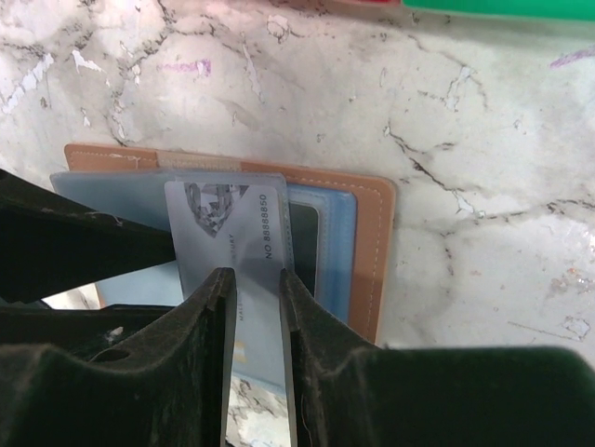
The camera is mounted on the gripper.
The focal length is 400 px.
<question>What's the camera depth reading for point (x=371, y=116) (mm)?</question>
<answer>Approx. 128 millimeters.</answer>
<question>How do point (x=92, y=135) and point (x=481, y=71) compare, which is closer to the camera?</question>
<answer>Point (x=481, y=71).</answer>
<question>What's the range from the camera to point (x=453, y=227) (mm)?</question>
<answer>Approx. 130 millimeters.</answer>
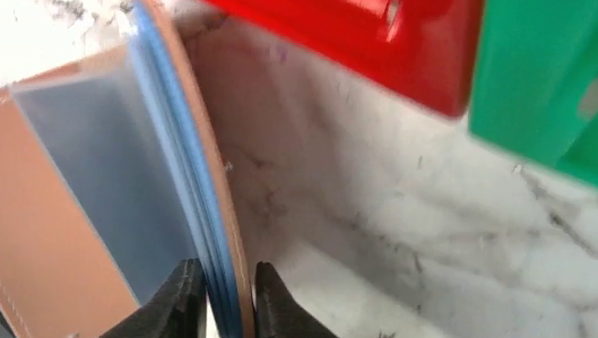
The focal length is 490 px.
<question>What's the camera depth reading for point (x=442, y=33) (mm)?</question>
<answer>Approx. 76 millimeters.</answer>
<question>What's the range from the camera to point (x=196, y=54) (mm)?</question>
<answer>Approx. 164 millimeters.</answer>
